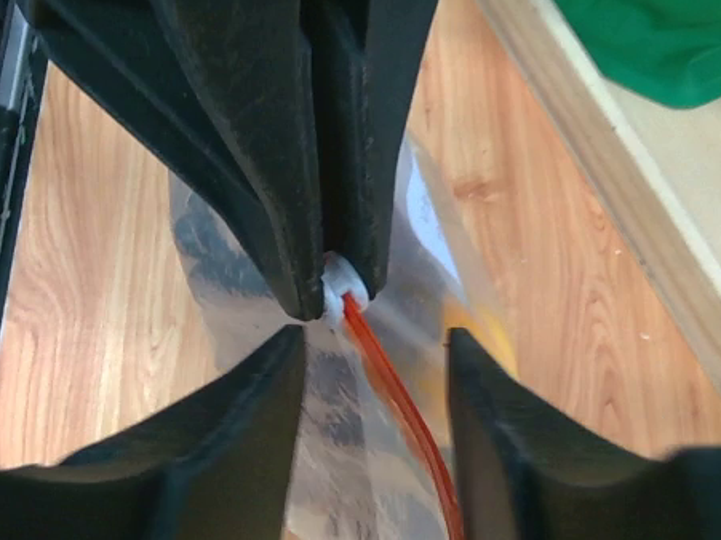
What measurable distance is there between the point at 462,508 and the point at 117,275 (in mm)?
309

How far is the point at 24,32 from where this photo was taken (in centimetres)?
40.0

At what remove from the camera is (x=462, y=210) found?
1.401 feet

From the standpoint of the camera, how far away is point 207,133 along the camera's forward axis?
0.357 feet

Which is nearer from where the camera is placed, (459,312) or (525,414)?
(525,414)

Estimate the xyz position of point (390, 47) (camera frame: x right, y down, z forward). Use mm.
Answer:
(5, -33, 90)

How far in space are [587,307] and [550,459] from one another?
0.378 meters

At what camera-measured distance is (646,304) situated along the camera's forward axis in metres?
0.436

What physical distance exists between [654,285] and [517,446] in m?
0.410

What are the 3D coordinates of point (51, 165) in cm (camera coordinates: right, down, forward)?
(-18.3, -6.2, 38.0)

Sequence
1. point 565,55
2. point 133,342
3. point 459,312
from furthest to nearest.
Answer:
point 565,55 → point 133,342 → point 459,312

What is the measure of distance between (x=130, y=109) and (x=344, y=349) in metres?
0.067

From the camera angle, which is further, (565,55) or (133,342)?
(565,55)

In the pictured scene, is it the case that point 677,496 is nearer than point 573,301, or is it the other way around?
point 677,496

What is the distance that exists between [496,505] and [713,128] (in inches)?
20.59

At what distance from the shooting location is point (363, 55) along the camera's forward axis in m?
0.088

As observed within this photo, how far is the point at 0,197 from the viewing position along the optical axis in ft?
1.211

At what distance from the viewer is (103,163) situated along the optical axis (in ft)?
1.267

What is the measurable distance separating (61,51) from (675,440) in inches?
16.89

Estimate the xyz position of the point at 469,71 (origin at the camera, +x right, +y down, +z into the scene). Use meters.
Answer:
(0.082, -0.150, 0.462)

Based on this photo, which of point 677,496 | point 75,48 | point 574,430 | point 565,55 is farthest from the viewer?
point 565,55

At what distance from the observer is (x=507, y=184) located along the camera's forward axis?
0.440 meters

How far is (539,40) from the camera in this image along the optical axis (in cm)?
43.7
